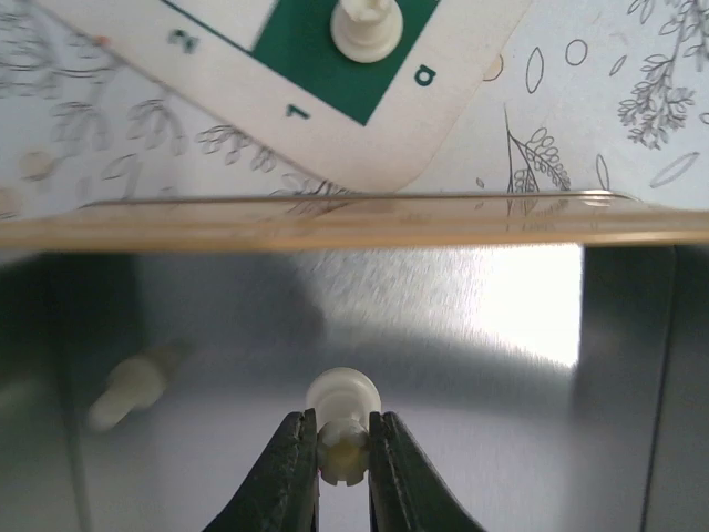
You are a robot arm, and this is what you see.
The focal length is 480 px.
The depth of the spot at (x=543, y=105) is 5.2 inches.
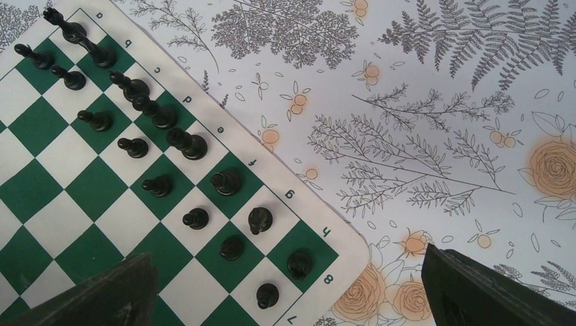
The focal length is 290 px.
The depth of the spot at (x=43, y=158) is 9.1 inches.
